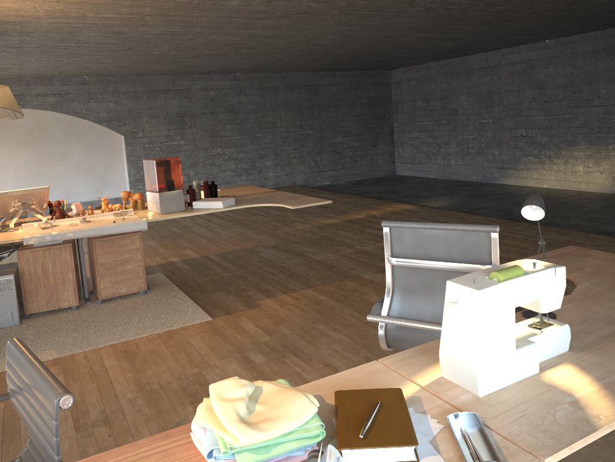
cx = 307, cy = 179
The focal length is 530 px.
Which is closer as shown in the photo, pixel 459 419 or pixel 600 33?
pixel 459 419

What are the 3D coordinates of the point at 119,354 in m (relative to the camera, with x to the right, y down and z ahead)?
(-1.23, 1.14, 3.46)

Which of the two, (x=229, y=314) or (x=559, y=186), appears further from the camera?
(x=559, y=186)

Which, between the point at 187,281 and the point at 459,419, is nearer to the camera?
the point at 459,419

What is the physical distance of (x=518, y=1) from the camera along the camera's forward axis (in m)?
5.60

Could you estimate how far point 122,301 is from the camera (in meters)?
4.53

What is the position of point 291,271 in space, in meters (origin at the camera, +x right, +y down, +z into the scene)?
(-0.15, 0.88, 5.11)

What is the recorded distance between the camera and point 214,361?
3.25m

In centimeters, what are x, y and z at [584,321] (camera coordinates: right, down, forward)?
(87, 45, 166)

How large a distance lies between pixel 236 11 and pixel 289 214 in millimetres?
3827

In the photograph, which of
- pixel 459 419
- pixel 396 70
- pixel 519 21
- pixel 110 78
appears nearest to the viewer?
pixel 459 419

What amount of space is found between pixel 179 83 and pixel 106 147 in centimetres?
189

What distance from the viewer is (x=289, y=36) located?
269 inches

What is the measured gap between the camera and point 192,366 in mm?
3210

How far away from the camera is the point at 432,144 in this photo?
476 inches

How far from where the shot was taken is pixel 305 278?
482 cm

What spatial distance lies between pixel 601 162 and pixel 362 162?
548 centimetres

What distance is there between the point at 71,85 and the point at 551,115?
8645mm

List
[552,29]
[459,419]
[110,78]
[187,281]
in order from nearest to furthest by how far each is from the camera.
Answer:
[459,419], [187,281], [552,29], [110,78]

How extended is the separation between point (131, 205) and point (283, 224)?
3024 millimetres

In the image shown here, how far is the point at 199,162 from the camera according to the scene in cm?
1094

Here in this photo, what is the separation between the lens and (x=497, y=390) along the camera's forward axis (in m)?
1.29

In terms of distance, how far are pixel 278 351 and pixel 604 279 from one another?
1.98 m
